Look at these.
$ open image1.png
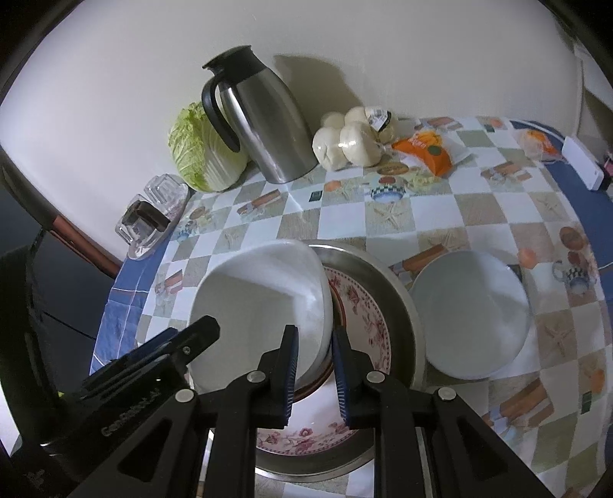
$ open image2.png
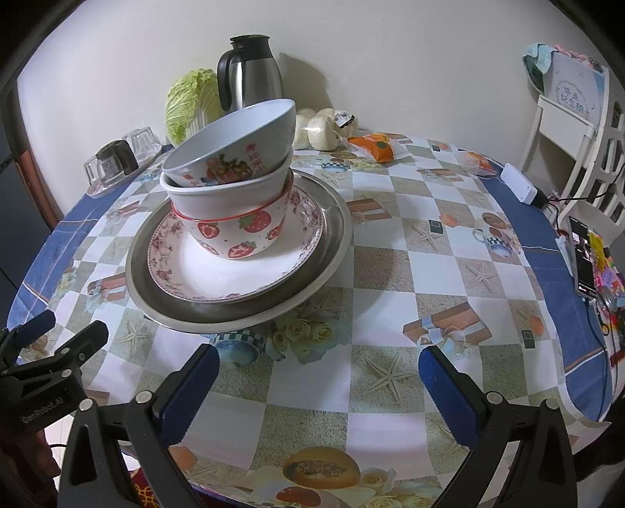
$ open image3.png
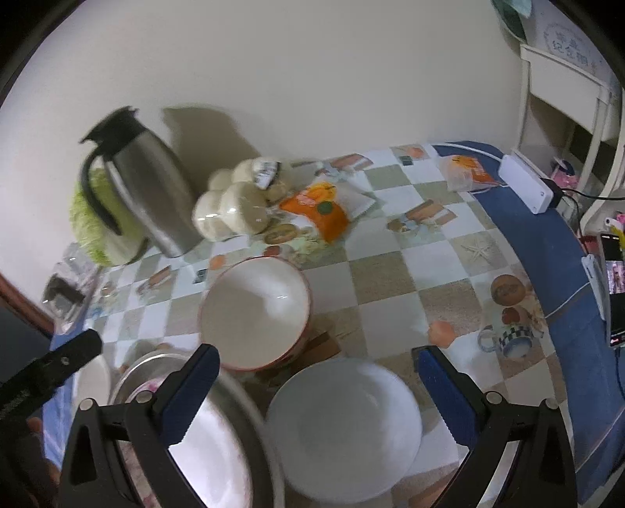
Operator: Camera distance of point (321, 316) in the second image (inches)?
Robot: 8.8
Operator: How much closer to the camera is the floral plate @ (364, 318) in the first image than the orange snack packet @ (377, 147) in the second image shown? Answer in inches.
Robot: 7.7
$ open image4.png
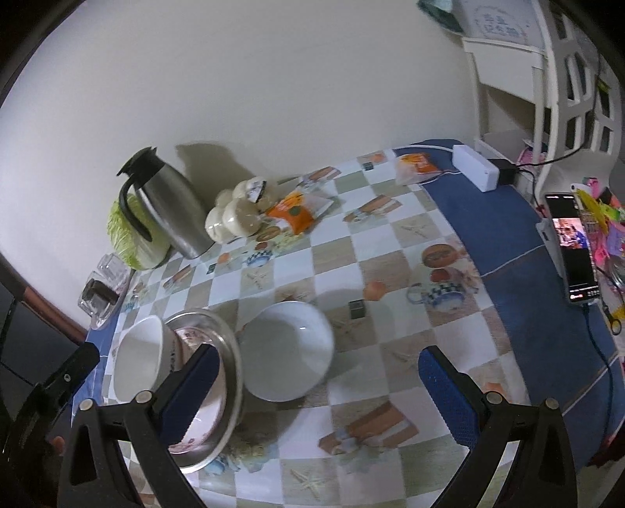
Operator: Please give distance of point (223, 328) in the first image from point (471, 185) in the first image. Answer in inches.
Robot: 14.3
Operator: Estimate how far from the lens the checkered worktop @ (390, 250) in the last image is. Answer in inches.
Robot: 13.1
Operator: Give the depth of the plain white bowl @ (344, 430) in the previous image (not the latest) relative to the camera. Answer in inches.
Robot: 7.0
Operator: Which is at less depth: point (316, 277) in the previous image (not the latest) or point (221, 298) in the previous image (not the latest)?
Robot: point (221, 298) in the previous image (not the latest)
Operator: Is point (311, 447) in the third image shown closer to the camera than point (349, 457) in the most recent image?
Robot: Yes
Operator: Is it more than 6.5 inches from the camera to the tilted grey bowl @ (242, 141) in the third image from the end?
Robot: No
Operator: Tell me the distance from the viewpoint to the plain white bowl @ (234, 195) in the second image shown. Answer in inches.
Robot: 5.9
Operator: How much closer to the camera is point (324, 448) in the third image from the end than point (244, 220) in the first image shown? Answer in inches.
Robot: 10.3
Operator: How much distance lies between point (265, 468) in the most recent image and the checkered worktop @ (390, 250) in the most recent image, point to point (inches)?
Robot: 13.2
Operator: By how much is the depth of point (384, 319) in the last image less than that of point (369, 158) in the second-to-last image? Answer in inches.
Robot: 4.6
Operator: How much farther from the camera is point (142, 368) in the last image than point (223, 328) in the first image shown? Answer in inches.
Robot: 2.1
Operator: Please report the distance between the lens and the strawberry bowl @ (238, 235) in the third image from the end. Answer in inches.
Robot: 7.1
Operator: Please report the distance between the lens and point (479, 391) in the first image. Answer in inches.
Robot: 6.3
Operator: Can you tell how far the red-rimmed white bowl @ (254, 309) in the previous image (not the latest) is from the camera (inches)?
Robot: 10.7
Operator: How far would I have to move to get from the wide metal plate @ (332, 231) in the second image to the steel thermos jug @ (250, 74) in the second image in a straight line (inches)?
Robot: 16.0
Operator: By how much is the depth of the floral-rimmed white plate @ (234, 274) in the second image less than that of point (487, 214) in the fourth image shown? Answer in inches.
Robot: 3.9
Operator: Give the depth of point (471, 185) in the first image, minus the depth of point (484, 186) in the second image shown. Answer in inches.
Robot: -4.9
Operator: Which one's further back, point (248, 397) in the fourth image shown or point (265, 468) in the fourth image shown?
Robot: point (248, 397) in the fourth image shown
